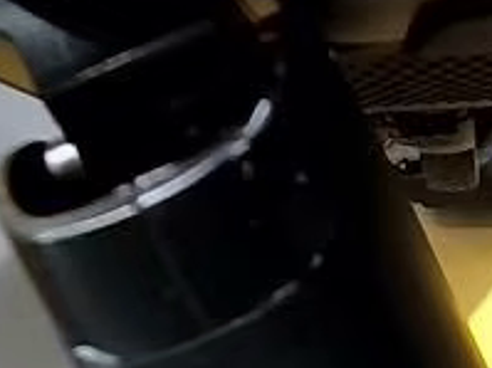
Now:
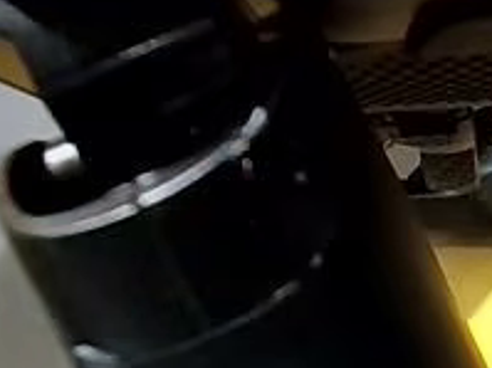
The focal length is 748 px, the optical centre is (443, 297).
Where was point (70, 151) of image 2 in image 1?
on the gripper
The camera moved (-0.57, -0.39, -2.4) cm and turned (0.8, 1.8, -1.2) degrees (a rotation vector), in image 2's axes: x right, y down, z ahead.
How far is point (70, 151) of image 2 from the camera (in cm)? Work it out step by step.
Same point in image 1: it moves with the camera, so can't triangulate
Estimated depth ≈ 5.7 cm
